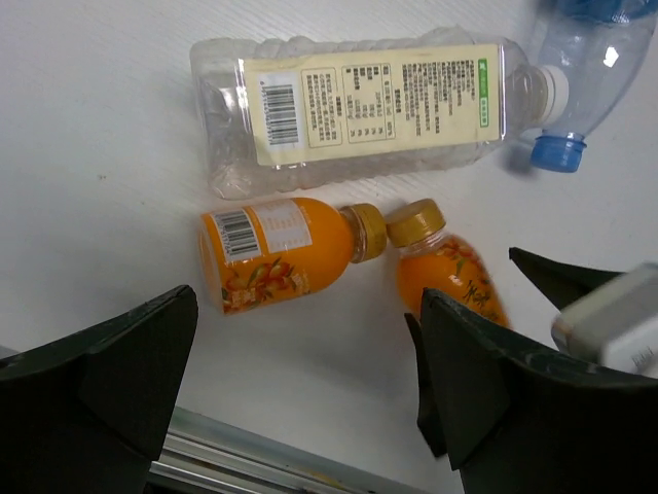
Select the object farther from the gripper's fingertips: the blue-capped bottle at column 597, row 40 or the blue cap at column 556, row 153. blue-capped bottle
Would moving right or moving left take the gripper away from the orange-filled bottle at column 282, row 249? right
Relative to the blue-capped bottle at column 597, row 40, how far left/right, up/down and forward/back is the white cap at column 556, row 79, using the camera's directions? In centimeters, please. 3.5 left, 3.2 down, 1.3 back
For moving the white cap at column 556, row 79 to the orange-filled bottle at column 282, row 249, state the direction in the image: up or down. down
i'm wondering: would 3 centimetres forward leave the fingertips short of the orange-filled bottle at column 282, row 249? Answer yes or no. Yes
